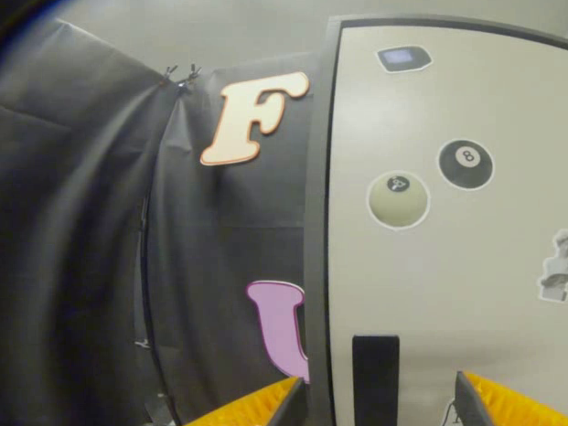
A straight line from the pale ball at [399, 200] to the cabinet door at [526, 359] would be 170mm long.
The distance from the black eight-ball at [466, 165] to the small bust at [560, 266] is 117mm.
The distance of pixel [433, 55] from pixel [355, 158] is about 157mm.
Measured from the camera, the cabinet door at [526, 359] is 136mm away.
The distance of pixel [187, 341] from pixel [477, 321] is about 739mm.
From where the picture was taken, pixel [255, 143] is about 756mm away.
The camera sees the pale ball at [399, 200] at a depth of 200mm.
